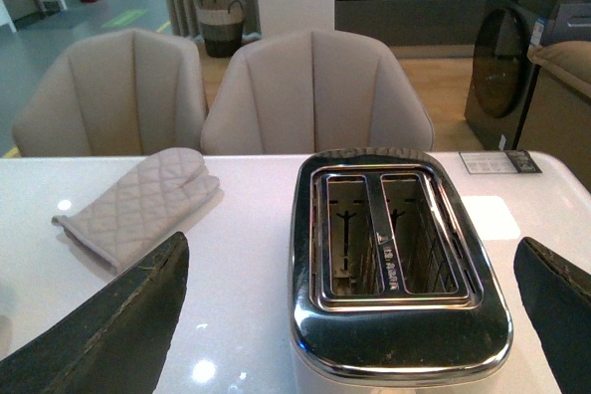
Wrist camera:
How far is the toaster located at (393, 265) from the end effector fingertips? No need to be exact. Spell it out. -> Two hundred thirteen millimetres.
